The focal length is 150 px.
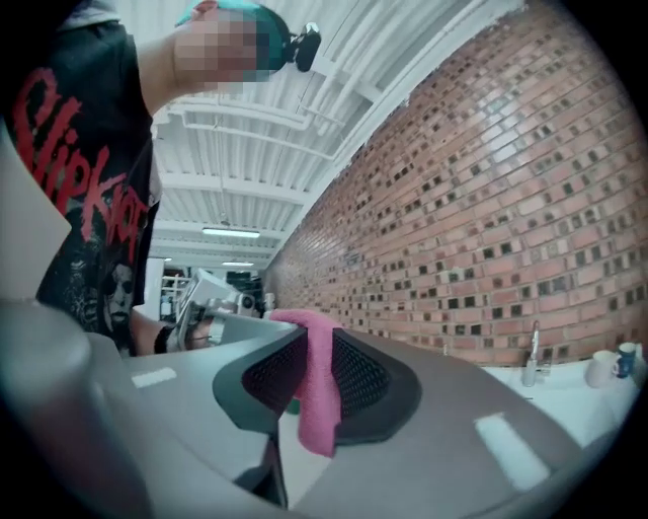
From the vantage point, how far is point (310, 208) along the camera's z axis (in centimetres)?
225.7

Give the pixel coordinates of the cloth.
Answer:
[319, 390]

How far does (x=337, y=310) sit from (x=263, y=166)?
2070 millimetres

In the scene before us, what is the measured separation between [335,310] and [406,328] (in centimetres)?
76.0

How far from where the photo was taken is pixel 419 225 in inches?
29.43

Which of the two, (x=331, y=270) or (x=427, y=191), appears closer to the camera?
(x=427, y=191)

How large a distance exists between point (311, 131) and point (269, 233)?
2.74m

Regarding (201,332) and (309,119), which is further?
(309,119)

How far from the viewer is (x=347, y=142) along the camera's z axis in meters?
1.27

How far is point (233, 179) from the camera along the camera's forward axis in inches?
78.46

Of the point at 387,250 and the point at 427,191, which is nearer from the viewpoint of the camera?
the point at 427,191

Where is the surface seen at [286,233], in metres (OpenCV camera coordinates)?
(-0.835, -0.443, 3.471)

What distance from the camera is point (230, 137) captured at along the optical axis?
136.6 centimetres

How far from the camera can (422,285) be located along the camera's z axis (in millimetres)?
707

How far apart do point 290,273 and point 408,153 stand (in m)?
2.66

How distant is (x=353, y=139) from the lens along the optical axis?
1233 mm

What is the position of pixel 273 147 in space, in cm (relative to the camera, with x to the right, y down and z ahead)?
(-59.5, -130.1, 162.6)

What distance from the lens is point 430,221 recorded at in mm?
691
